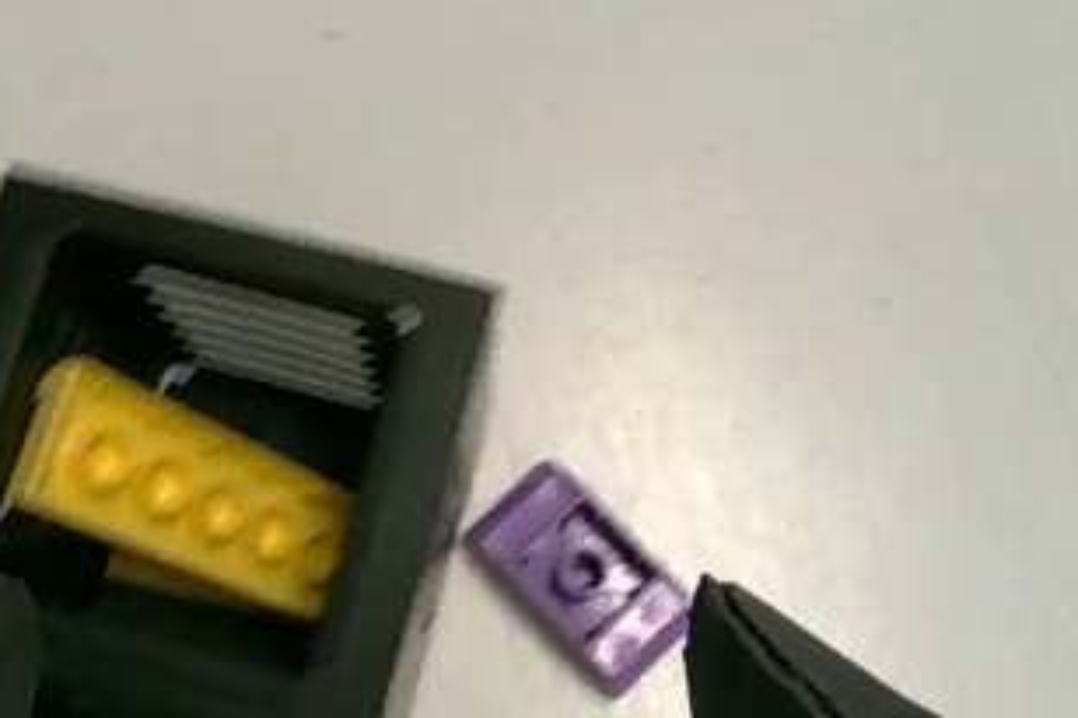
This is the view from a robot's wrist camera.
<question>I'm curious, is the purple lego near <544, 541> wider than 7 cm? Reply YES or NO.</question>
<answer>NO</answer>
<question>What should the robot do to move the purple lego near <544, 541> to where the yellow lego near <131, 471> is? Give the distances along the camera's left/right, up/down and forward/back. [centimeters] Use signs: + is right and down and forward.</question>
<answer>(-9.8, -2.0, -7.9)</answer>
